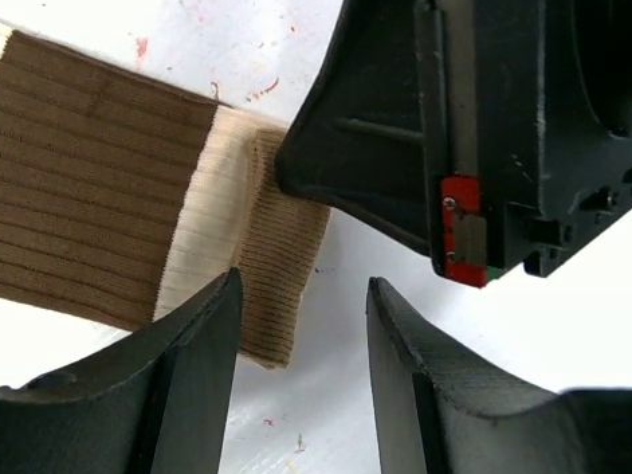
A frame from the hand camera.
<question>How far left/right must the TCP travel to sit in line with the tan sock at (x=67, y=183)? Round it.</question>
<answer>left by 7 centimeters</answer>
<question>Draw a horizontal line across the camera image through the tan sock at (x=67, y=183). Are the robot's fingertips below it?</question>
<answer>yes</answer>
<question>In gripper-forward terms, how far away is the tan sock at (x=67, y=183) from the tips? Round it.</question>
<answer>3 centimeters</answer>
